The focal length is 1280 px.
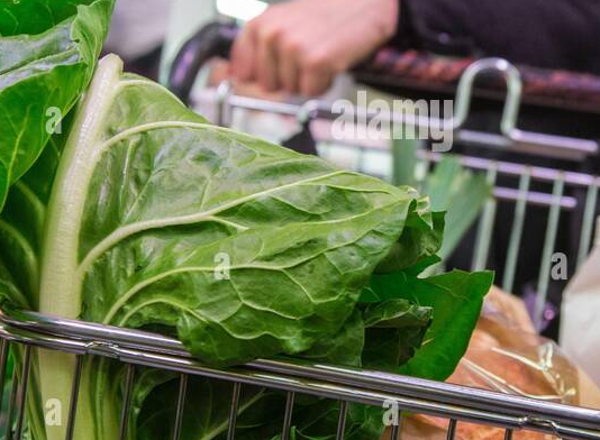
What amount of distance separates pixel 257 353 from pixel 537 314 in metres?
0.70

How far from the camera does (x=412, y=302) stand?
0.79 meters

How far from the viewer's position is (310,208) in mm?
731

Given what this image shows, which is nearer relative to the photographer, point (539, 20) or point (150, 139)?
point (150, 139)

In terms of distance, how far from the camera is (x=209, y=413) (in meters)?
0.78

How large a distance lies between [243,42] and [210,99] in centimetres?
26

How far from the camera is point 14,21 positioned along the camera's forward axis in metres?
0.80

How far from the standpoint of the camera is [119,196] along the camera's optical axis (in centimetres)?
76

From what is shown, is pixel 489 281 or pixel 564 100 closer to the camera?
pixel 489 281

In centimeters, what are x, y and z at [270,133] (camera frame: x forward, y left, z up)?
(179, 4, 12)

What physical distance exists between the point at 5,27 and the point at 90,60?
8 centimetres

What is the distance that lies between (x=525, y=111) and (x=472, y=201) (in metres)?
0.38

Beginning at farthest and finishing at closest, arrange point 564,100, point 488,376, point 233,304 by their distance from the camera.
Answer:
point 564,100 > point 488,376 > point 233,304

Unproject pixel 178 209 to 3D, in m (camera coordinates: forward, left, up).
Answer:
(0.75, 0.07, 0.01)

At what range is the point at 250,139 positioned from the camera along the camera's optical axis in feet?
2.55

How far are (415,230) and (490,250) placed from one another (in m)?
0.94

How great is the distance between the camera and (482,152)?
1688 mm

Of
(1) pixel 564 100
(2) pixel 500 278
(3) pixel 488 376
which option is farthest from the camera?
(2) pixel 500 278

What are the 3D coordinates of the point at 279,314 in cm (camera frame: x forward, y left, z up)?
(71, 1, -5)

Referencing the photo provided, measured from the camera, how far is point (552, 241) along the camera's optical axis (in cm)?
149

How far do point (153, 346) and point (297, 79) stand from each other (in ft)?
1.89

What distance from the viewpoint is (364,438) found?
0.81 meters
